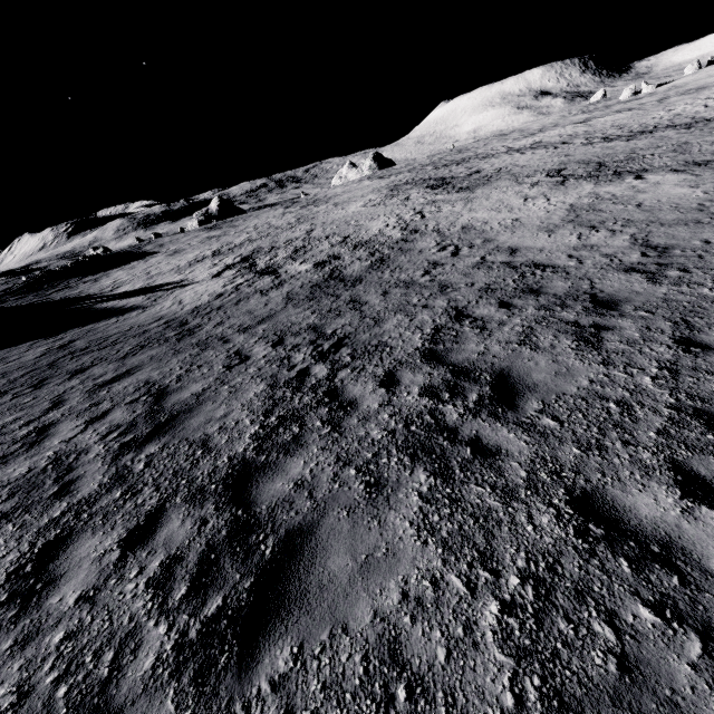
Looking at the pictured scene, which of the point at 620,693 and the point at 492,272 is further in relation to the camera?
the point at 492,272

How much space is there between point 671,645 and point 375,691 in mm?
2002

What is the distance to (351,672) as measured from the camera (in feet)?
8.35

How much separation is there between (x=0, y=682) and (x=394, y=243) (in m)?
18.5

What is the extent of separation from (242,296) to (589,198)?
16.6m

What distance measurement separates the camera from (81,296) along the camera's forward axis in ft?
92.9

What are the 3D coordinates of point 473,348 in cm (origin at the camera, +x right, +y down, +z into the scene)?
(227, -16, 694)

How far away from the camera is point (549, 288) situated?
9164 mm

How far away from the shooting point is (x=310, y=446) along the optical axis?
16.6ft

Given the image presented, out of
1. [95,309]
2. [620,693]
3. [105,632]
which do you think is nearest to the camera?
[620,693]

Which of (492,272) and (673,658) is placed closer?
(673,658)

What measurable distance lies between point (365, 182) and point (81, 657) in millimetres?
78283

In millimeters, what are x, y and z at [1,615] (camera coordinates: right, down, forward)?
(-3419, 2485, 3436)

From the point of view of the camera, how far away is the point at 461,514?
11.8 feet

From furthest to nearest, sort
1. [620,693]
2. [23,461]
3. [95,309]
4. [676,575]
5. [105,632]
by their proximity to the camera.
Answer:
[95,309] > [23,461] > [105,632] > [676,575] > [620,693]

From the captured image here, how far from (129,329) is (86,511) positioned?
11.5 meters

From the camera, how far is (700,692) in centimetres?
216

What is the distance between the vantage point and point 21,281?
4459cm

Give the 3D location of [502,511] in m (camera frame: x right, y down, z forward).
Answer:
(1.45, 1.54, 3.55)

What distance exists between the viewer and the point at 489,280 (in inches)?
422

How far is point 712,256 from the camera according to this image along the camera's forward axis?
8.65 metres

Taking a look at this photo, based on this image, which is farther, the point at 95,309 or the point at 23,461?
the point at 95,309

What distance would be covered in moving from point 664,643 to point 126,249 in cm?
7340
